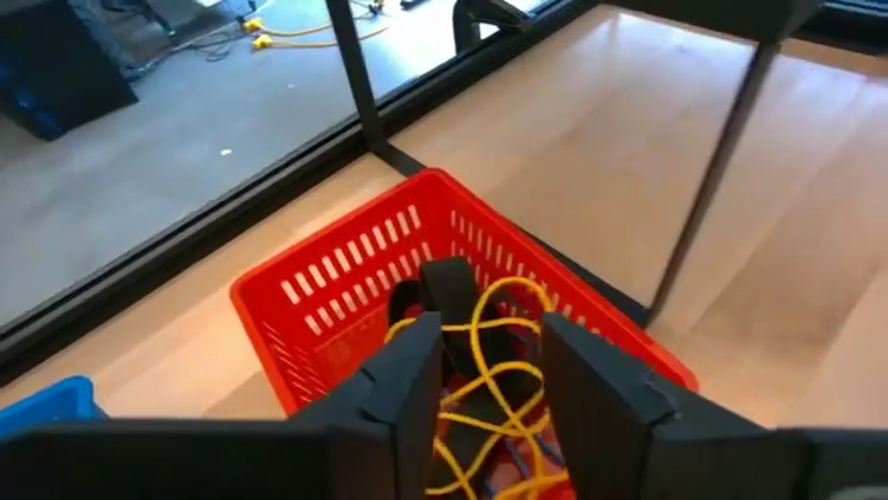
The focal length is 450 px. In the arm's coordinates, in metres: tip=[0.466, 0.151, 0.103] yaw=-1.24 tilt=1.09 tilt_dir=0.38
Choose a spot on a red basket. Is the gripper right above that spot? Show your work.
Red basket: at (310, 297)
Spot straight below the gripper: (495, 451)
Gap right in the picture ~ -0.085 m
Gap up in the picture ~ 0.070 m
Picture right, in the arm's axes = (cos(yaw), sin(yaw)) = (cos(-1.24), sin(-1.24)) = (0.325, -0.946)
Picture up, in the arm's axes = (-sin(yaw), cos(yaw)) = (0.946, 0.325)
Move = gap right * picture right + gap up * picture up = -0.085 * (0.325, -0.946) + 0.070 * (0.946, 0.325) = (0.039, 0.103) m
New position = tip + move = (0.466, 0.151) + (0.039, 0.103) = (0.505, 0.254) m
Length of the move = sqrt(0.039**2 + 0.103**2) = 0.110 m
Lined up (within 0.02 m)? 0.110 >= 0.02, so no
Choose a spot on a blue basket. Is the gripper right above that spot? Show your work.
Blue basket: at (63, 402)
Spot straight below the gripper: (495, 451)
Gap right in the picture ~ -0.165 m
Gap up in the picture ~ 0.012 m
Picture right, in the arm's axes = (cos(yaw), sin(yaw)) = (cos(-1.24), sin(-1.24)) = (0.325, -0.946)
Picture up, in the arm's axes = (-sin(yaw), cos(yaw)) = (0.946, 0.325)
Move = gap right * picture right + gap up * picture up = -0.165 * (0.325, -0.946) + 0.012 * (0.946, 0.325) = (-0.042, 0.160) m
New position = tip + move = (0.466, 0.151) + (-0.042, 0.160) = (0.424, 0.311) m
Length of the move = sqrt((-0.042)**2 + 0.160**2) = 0.165 m
Lined up (within 0.02 m)? 0.165 >= 0.02, so no
